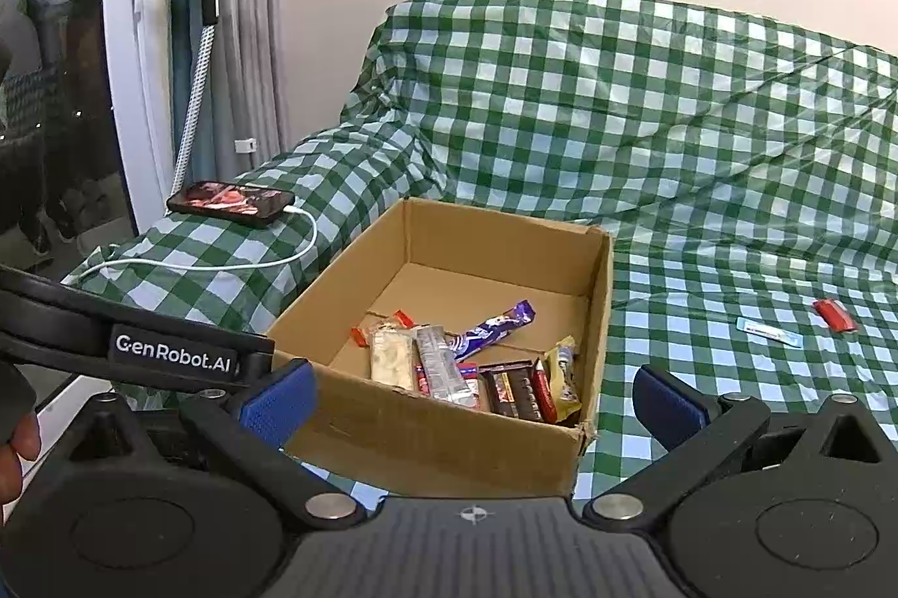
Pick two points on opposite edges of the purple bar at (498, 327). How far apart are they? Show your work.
True size ~ 10.0 cm
Endpoints: (452, 352), (533, 309)
Size in pixels = sqrt((533 - 452)**2 + (352 - 309)**2) = 92 px
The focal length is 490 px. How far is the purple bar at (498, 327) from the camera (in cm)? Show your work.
Depth = focal length * true size / size in pixels = 490 * 10.0 / 92 = 53.3 cm
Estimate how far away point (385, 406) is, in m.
0.355
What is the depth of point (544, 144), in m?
0.852
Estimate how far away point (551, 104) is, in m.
0.836
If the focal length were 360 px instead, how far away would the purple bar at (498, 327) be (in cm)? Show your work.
Depth = focal length * true size / size in pixels = 360 * 10.0 / 92 = 39.1 cm
